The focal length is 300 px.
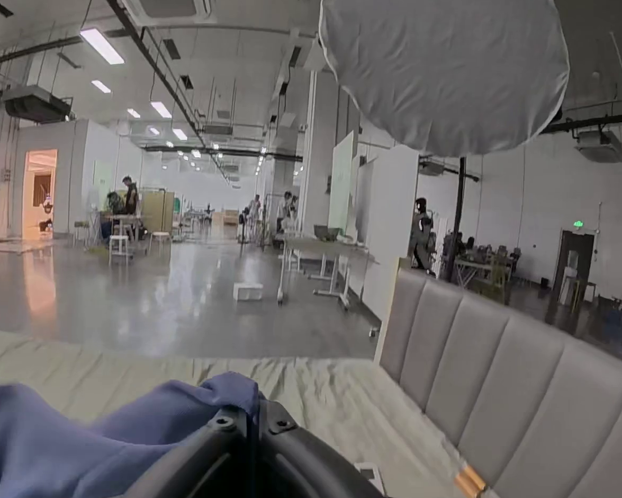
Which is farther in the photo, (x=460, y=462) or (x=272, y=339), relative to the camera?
(x=272, y=339)

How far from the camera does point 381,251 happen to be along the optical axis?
3157mm

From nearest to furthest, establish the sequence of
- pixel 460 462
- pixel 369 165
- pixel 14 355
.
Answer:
pixel 460 462 < pixel 14 355 < pixel 369 165

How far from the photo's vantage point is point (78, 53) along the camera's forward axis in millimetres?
4431

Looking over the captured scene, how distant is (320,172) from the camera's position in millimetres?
5966

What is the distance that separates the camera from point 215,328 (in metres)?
2.356

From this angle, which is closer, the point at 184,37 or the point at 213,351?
the point at 213,351

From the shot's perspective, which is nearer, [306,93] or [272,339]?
[272,339]

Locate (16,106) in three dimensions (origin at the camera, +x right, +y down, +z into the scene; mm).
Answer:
(-6037, -3377, 3809)

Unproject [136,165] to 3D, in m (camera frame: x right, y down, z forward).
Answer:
(-4.228, -2.190, 6.458)

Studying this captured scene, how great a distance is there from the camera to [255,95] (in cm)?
746.6

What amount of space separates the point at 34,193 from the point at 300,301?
717.9cm

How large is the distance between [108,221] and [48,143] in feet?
9.164

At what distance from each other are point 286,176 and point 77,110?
5.728 metres

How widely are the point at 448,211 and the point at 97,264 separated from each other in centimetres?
964.8

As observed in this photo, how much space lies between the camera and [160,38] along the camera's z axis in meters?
5.134

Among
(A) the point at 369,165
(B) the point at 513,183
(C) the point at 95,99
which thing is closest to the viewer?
(A) the point at 369,165

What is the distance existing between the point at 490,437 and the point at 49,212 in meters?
8.402

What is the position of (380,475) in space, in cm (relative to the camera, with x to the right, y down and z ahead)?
(16.7, 45.8, 50.0)

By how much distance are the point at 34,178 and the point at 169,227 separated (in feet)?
13.099

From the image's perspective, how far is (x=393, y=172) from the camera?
3022mm

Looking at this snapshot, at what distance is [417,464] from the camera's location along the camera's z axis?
0.533 meters

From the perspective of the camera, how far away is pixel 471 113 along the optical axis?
0.876m
